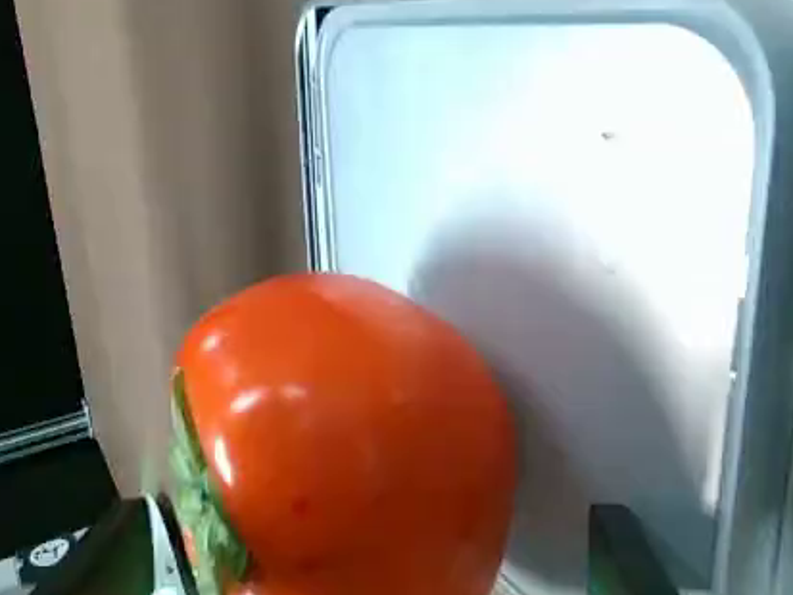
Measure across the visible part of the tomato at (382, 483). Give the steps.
Actual size ~ 7.0 cm
Edge pixels: (180, 488), (516, 480)
Size in the image = sqrt((516 - 180)**2 + (488 - 480)**2) = 336 px
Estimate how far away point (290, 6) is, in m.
0.317
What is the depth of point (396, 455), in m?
0.140
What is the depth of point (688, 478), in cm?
13.4
